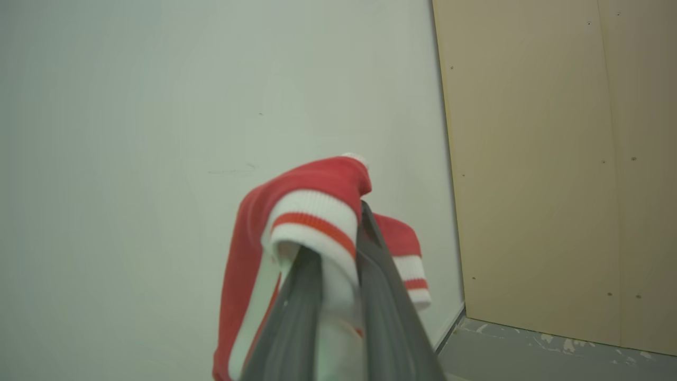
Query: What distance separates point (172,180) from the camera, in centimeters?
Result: 34.8 cm.
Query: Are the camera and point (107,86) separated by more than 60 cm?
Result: Nope.
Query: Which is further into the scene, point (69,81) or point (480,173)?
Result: Point (480,173).
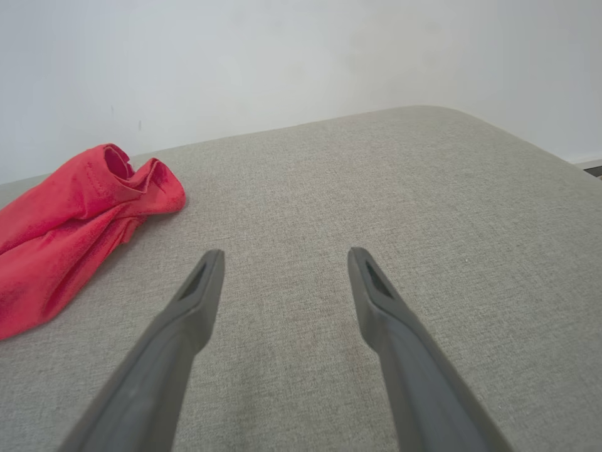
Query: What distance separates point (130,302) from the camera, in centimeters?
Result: 18.5 cm.
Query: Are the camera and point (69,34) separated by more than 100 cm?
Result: Nope.
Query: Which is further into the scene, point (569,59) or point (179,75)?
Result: Point (569,59).
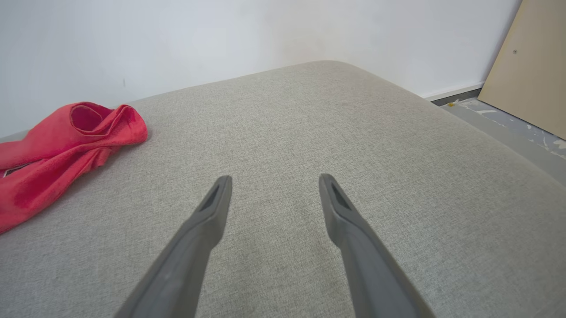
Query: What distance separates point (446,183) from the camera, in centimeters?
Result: 18.5 cm.
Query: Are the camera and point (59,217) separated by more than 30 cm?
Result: Nope.
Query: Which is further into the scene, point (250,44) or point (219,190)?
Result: Point (250,44).
